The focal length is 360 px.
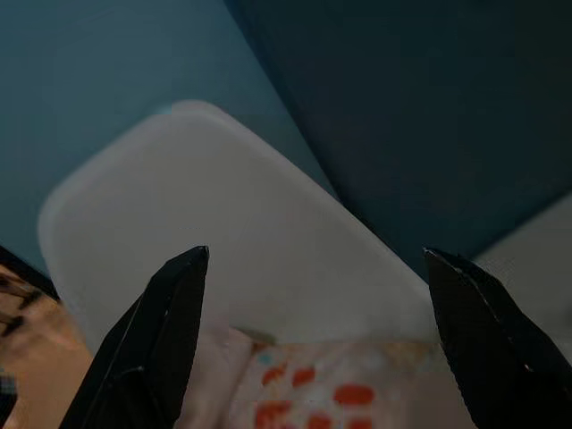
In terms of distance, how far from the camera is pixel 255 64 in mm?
429

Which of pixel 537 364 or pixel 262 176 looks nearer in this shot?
pixel 537 364

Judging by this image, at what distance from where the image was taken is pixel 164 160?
41.2cm

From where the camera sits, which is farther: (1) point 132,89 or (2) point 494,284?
(1) point 132,89

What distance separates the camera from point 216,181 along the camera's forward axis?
421 mm

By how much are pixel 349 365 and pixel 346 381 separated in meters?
0.02

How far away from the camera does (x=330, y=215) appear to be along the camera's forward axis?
44.1 centimetres

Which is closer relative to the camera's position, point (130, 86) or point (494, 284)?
point (494, 284)

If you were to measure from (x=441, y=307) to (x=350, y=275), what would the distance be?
0.37 m

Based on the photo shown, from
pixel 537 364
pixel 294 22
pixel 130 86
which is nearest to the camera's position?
pixel 537 364

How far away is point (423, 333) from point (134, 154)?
39.6cm

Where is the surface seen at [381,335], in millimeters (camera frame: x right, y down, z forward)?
(118, 158, 455)

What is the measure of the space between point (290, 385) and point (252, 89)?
342 mm

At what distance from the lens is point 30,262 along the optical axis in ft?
1.54

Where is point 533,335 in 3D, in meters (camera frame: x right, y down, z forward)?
(0.049, 0.025, 0.073)

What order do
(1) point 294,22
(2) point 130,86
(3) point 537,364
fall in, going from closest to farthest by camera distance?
(3) point 537,364, (1) point 294,22, (2) point 130,86

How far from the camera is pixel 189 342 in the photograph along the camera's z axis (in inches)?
3.51

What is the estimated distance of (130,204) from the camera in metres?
0.42

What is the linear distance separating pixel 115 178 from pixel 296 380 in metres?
0.30

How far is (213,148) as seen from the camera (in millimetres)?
413

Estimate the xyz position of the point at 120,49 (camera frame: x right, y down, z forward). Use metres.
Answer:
(-0.181, -0.174, 0.390)

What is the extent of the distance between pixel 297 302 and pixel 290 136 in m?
0.22

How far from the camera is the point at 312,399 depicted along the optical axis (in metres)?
0.36
